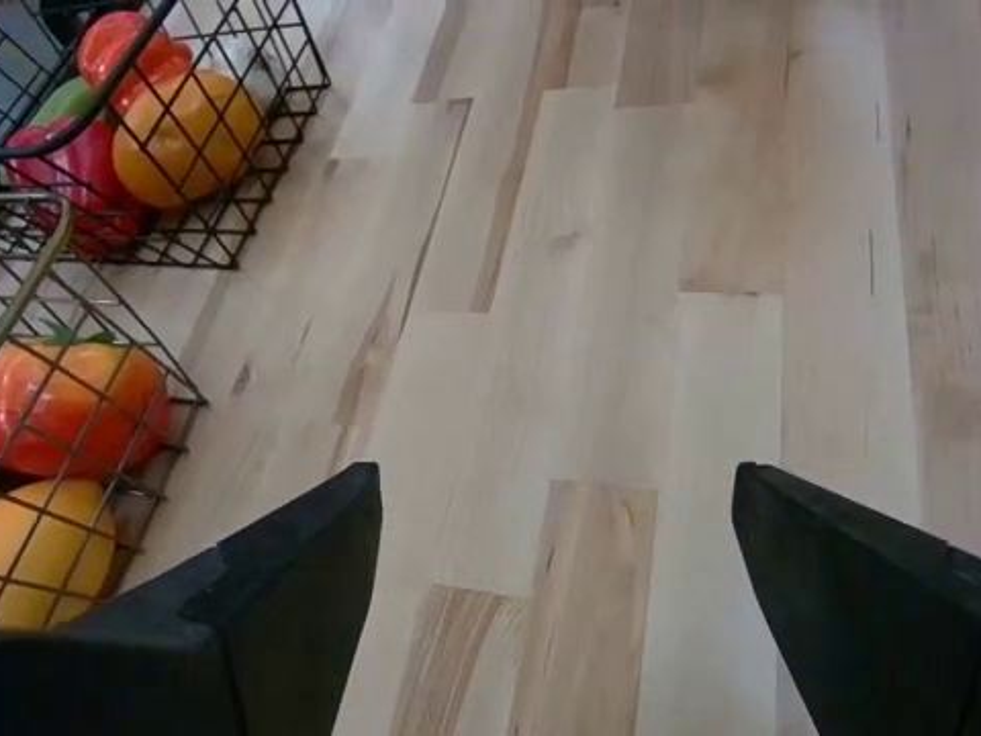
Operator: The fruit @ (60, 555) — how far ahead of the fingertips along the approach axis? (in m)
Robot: Close to 0.134 m.
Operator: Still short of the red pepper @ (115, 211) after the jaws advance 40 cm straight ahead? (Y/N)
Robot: N
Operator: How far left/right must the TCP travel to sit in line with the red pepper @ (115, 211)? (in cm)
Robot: From here, 24.1 cm to the left.
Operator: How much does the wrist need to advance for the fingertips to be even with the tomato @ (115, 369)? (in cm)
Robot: Still 17.5 cm.
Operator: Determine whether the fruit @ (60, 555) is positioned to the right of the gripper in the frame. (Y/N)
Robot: N
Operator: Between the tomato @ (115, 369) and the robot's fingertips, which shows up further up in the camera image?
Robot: In the camera image, the tomato @ (115, 369) appears further up.
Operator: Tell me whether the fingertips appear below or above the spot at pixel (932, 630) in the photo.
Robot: In the photo, the fingertips are above the spot at pixel (932, 630).
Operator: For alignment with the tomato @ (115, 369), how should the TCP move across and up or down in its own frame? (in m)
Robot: It's 0.180 m to the left and 0.041 m down in the gripper's frame.
